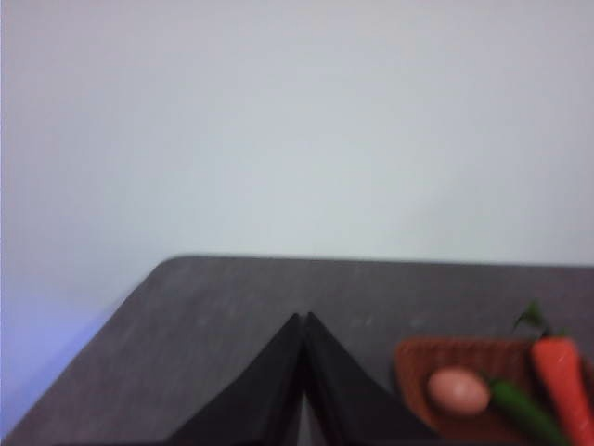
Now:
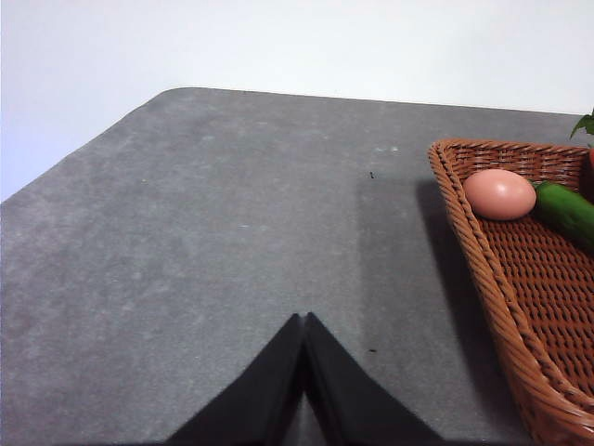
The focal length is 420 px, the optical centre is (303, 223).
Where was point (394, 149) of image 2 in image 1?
[368, 322]
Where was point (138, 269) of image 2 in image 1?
out of view
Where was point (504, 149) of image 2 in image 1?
[460, 347]
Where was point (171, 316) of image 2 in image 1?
out of view
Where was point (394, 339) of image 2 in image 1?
out of view
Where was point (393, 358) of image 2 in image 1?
out of view
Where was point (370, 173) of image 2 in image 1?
hidden
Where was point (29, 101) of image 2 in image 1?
[36, 274]
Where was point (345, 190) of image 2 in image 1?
hidden
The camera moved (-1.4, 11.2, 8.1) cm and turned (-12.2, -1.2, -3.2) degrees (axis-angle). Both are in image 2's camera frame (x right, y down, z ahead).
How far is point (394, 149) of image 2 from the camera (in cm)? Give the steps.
Same point in image 1: (368, 322)
Lens distortion: small
Corrected for the turn = (368, 322) rotated by (12.2, 1.2, 3.2) degrees = (372, 235)
Disparity in y = 235 - 149 = 86 px
Pixels from centre = 235 - 223 = 12 px
Depth = (focal length * move down - pixels from centre * move ahead) / disparity = (420 * 11.2 - 12 * 8.1) / 86 = (4704 - 97.2) / 86 = 4606.8 / 86 = 53.6 cm
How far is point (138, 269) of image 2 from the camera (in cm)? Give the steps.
Same point in image 1: out of view, so can't triangulate
Estimated depth ≈ 32.3 cm
